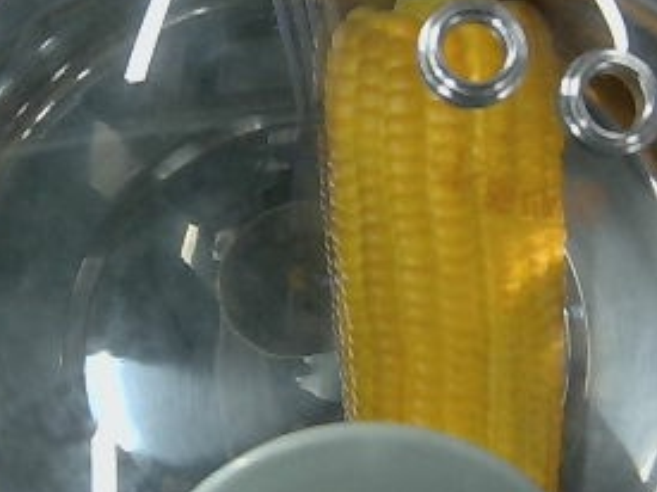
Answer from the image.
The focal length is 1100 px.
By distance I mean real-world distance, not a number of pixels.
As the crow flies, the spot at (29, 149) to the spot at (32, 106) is 0.5 inches.
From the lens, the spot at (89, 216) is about 10.3 inches away.
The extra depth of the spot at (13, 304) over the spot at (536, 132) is 1.3 inches.
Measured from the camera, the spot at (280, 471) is 6.1 inches away.
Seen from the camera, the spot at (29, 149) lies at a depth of 9.3 inches.
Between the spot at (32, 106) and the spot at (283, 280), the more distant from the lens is the spot at (283, 280).
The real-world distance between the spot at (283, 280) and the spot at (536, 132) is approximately 3.8 inches.
